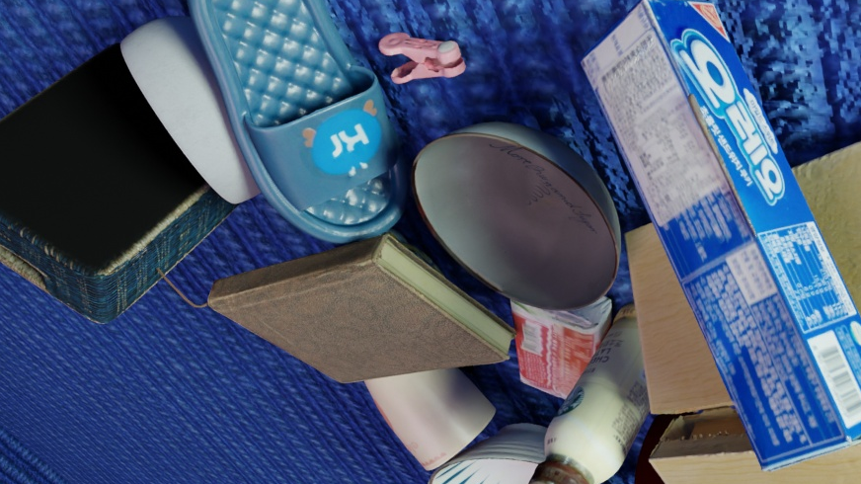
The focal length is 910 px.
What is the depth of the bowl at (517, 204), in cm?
58.8
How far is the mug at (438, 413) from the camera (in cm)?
84.3
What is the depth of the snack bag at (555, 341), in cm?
71.5
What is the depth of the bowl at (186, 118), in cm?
63.9
